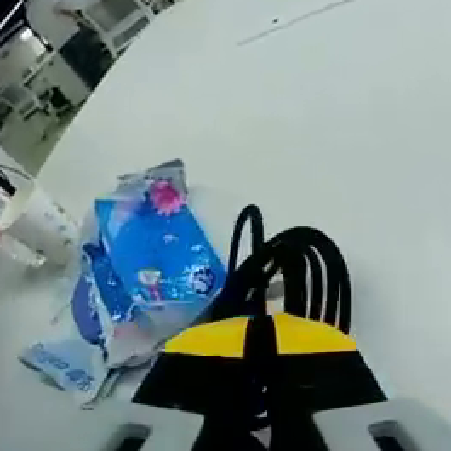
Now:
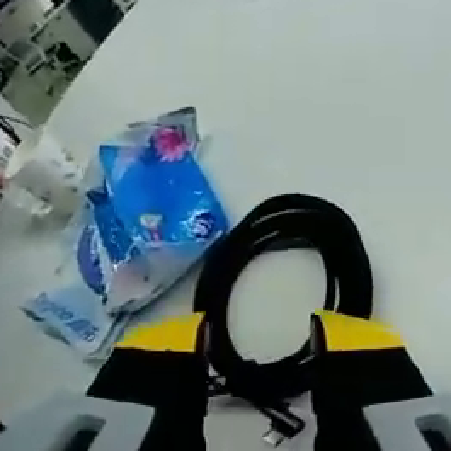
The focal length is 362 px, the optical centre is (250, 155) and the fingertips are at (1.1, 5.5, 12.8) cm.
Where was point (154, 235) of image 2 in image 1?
[154, 293]
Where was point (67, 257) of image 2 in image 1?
[62, 307]
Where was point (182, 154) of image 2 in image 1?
[179, 207]
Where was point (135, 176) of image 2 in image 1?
[131, 230]
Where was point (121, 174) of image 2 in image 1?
[118, 228]
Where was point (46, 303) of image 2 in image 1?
[43, 354]
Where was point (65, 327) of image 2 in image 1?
[62, 376]
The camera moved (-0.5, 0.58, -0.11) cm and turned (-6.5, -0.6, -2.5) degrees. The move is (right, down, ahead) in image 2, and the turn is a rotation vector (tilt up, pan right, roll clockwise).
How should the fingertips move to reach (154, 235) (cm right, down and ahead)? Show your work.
Match in image 1: (154, 293)
Lens distortion: too large to triangulate
Depth by eye: about 21.0 cm
Right of the camera: about -5.9 cm
Down from the camera: about 4.9 cm
Offset = (right, down, depth) - fingertips = (-5.9, 4.9, 21.0) - (1.1, 5.5, 12.8) = (-7.0, -0.6, 8.2) cm
Between the fingers? no
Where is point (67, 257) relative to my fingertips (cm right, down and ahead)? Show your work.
Match in image 1: (62, 307)
Lens distortion: too large to triangulate
Depth by eye: about 28.8 cm
Right of the camera: about -16.6 cm
Down from the camera: about 9.3 cm
Offset = (right, down, depth) - fingertips = (-16.6, 9.3, 28.8) - (1.1, 5.5, 12.8) = (-17.7, 3.8, 16.0) cm
Between the fingers? no
